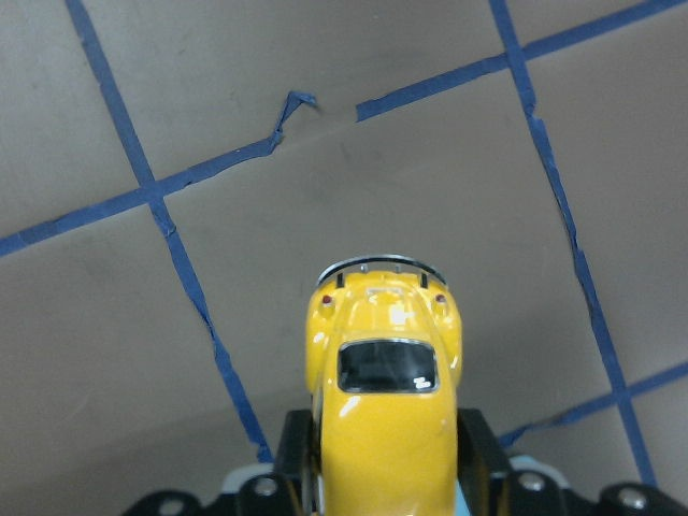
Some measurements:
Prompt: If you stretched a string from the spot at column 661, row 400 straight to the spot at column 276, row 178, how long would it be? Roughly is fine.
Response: Best guess: 0.30m.

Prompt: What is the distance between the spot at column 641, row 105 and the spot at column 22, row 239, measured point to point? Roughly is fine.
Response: Looks like 0.40m.

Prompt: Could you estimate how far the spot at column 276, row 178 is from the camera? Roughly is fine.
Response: Around 0.31m.

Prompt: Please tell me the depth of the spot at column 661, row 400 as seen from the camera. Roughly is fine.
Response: 0.34m, roughly.

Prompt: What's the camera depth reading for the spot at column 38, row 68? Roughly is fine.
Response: The camera is 0.30m from the spot at column 38, row 68.

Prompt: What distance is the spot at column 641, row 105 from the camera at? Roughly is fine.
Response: Looks like 0.31m.

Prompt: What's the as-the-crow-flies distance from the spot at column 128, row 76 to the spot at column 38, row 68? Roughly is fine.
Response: That's roughly 0.05m.

